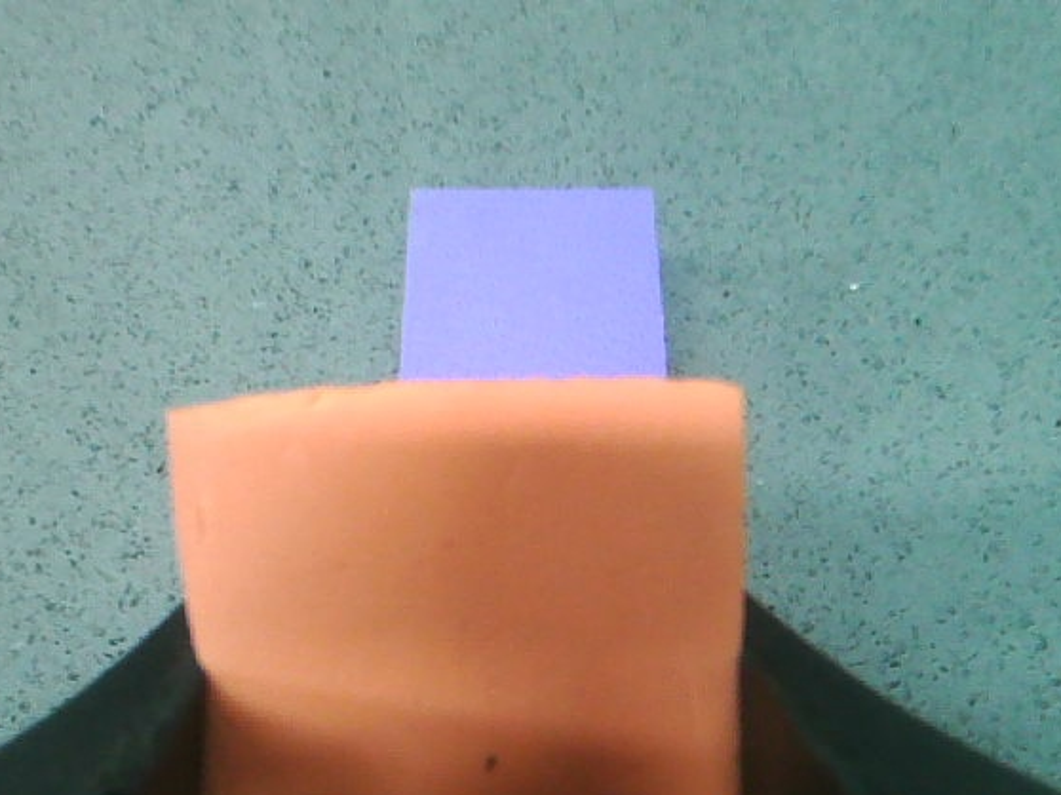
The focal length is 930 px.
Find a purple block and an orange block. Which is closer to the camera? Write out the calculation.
Purple block: pixel (529, 284), depth ≈ 21.6 cm
Orange block: pixel (466, 588), depth ≈ 9.3 cm
Depths: 9.3 < 21.6
Closer: orange block
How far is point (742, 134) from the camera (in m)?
0.309
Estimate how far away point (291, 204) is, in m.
0.305
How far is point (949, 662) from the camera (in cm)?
23.4
